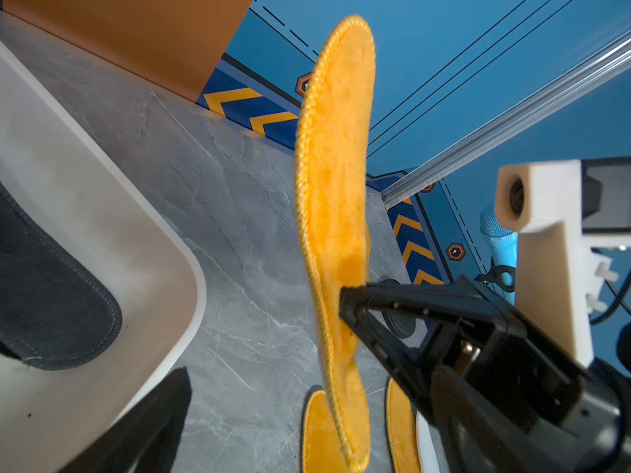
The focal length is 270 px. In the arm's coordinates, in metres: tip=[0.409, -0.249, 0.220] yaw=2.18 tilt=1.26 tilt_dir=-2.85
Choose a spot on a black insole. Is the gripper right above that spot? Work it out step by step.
Black insole: pixel (26, 301)
Going straight down, the gripper lands at: (137, 419)
Offset right in the picture ≈ -0.096 m
Offset up in the picture ≈ 0.055 m
Picture right, in the arm's axes = (cos(yaw), sin(yaw)) = (cos(2.18), sin(2.18)) = (-0.572, 0.820)
Picture up, in the arm's axes = (-sin(yaw), cos(yaw)) = (-0.820, -0.572)
Move = offset right · picture right + offset up · picture up = -0.096 · (-0.572, 0.820) + 0.055 · (-0.820, -0.572) = (0.010, -0.110) m
New position = tip + move = (0.409, -0.249) + (0.010, -0.110) = (0.419, -0.359) m
Length of the move = √(0.010² + (-0.110)²) = 0.110 m
Lined up (within 0.02 m)? 0.110 ≥ 0.02, so no
